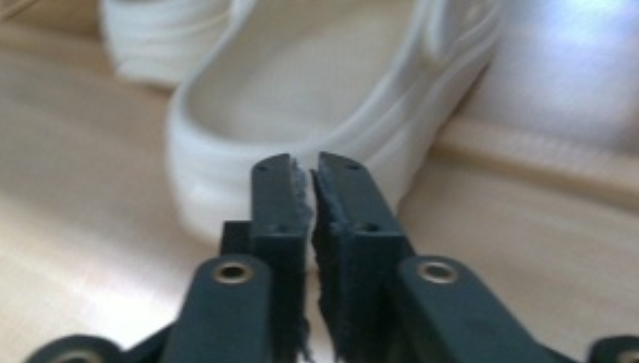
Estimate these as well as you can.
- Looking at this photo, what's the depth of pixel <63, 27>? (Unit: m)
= 0.331
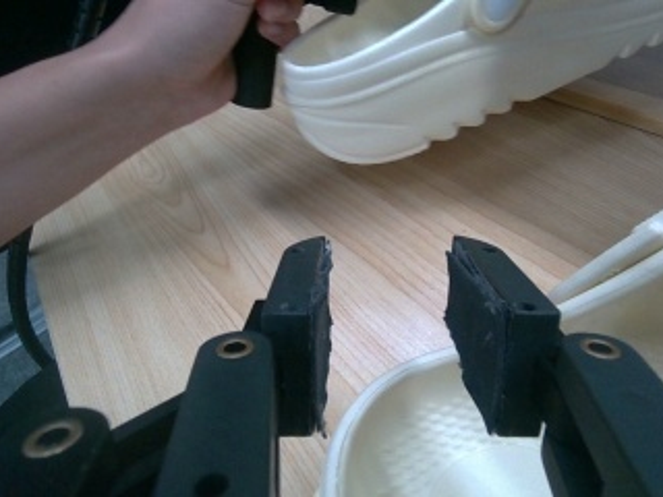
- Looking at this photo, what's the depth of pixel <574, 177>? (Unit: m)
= 0.239
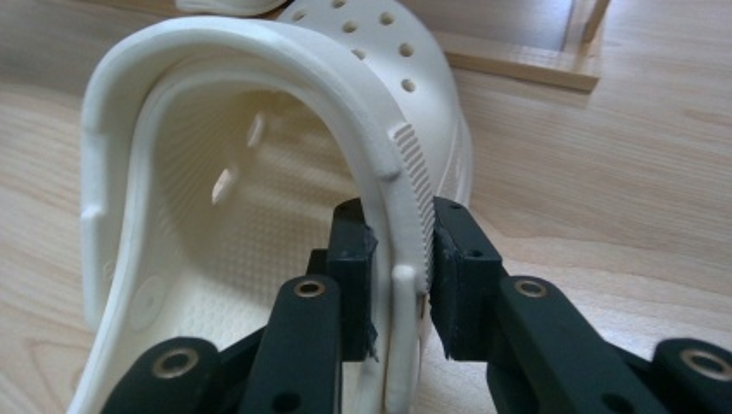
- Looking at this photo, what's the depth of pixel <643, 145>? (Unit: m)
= 0.190
